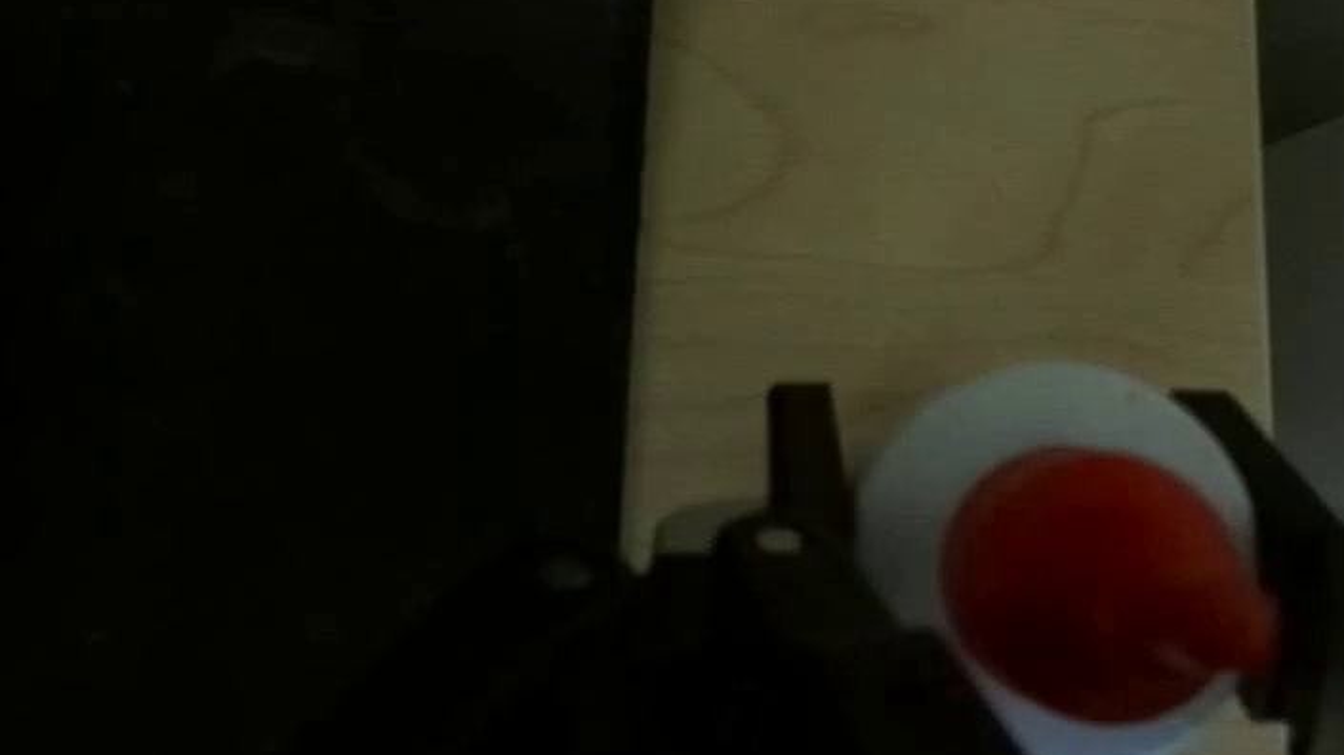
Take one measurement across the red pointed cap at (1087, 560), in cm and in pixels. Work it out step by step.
Real span ≈ 2.5 cm
Edge pixels: (1039, 452), (1158, 716)
Span in the image = √((1158 − 1039)² + (716 − 452)²) = 290 px
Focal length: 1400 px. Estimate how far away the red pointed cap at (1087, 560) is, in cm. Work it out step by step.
Depth = focal length × real span ÷ span in the image = 1400 × 2.5 ÷ 290 = 12.1 cm
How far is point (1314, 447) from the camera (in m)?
0.81
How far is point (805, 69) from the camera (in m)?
0.24
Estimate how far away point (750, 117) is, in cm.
23.6
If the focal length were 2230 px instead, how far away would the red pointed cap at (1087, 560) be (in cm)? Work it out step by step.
Depth = focal length × real span ÷ span in the image = 2230 × 2.5 ÷ 290 = 19.2 cm
